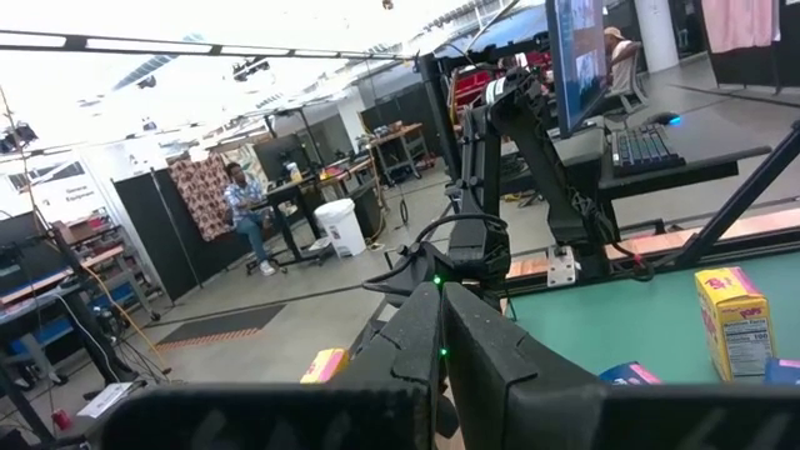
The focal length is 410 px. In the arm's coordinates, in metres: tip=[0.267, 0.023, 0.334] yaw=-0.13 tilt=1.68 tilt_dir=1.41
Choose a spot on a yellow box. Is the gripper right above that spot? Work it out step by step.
Yellow box: pixel (734, 305)
Going straight down, the gripper lands: below the image
Error right in the image ~ 0.257 m
Error up in the image ~ 0.268 m
Image right, in the arm's axes = (cos(yaw), sin(yaw)) = (cos(-0.13), sin(-0.13)) = (0.992, -0.130)
Image up, in the arm's axes = (-sin(yaw), cos(yaw)) = (0.130, 0.992)
Move = error right * image right + error up * image up = 0.257 * (0.992, -0.130) + 0.268 * (0.130, 0.992) = (0.290, 0.232) m
Target = tip + move = (0.267, 0.023) + (0.290, 0.232) = (0.557, 0.255) m
Distance to move = sqrt(0.290**2 + 0.232**2) = 0.371 m
Lined up (within 0.02 m)? 0.371 >= 0.02, so no
